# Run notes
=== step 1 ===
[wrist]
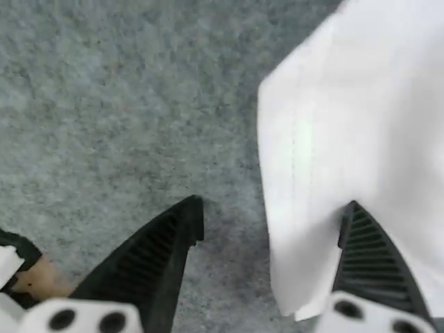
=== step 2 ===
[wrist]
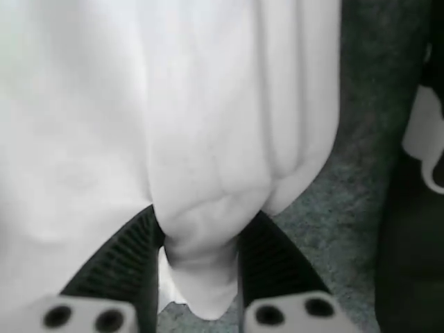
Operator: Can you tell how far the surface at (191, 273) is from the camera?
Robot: 13.3 cm
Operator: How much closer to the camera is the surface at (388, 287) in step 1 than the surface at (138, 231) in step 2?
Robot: 2.9 cm
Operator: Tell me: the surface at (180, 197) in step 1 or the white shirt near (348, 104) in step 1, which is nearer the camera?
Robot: the white shirt near (348, 104) in step 1
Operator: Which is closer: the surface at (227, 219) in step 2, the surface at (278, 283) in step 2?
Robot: the surface at (278, 283) in step 2
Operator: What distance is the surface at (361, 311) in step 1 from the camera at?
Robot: 7.1 cm
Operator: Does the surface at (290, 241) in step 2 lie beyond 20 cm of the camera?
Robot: no
